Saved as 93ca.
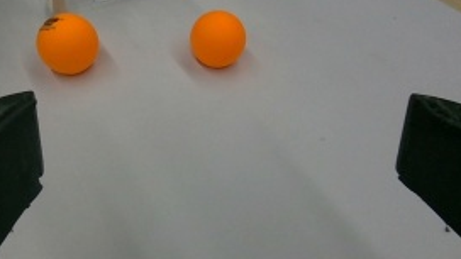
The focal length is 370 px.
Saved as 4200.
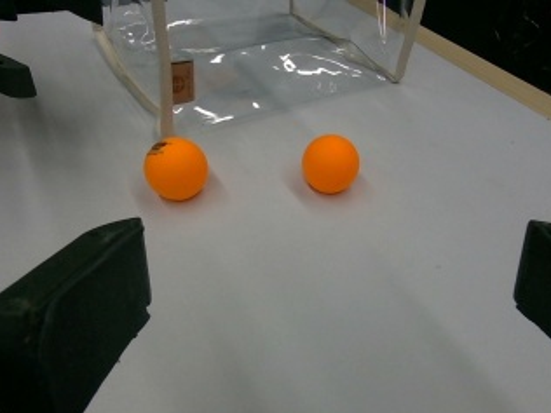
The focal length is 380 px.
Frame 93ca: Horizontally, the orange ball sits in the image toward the left.
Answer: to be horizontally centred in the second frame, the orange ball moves right.
